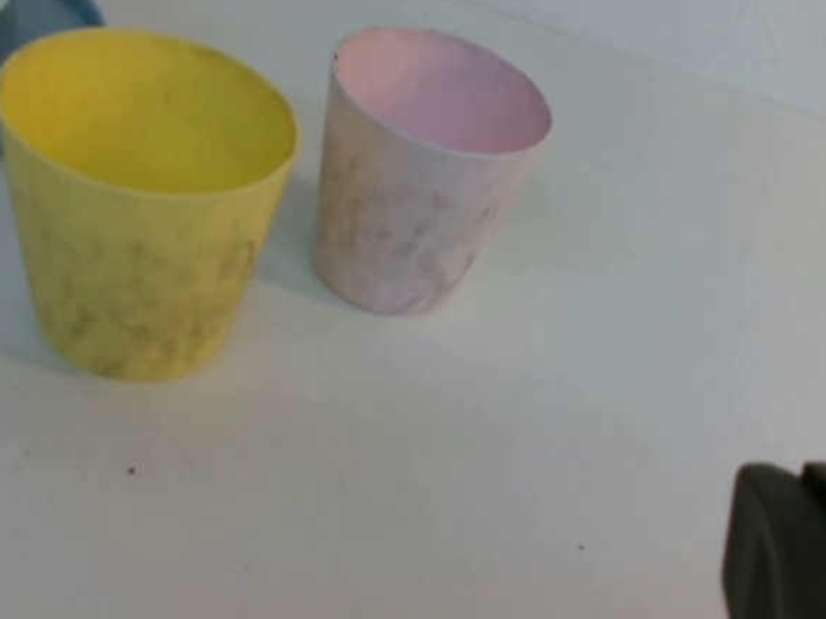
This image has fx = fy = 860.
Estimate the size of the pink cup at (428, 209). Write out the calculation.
Actual size ≈ 12.1 cm
Endpoints: (418, 313), (447, 34)
Size in pixels = √((447 − 418)² + (313 − 34)²) = 281 px
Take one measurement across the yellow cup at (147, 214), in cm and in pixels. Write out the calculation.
Actual size ≈ 12.2 cm
Endpoints: (147, 32), (147, 380)
Size in pixels = 380 − 32 = 348 px
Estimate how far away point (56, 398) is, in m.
0.306
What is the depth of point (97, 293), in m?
0.276
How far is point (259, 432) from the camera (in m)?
0.322
